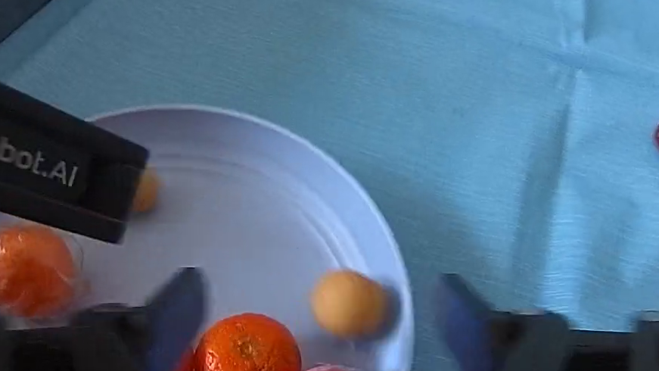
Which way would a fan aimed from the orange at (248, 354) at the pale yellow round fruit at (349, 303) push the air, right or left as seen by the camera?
right
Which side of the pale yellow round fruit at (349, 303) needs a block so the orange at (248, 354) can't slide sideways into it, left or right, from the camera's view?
left
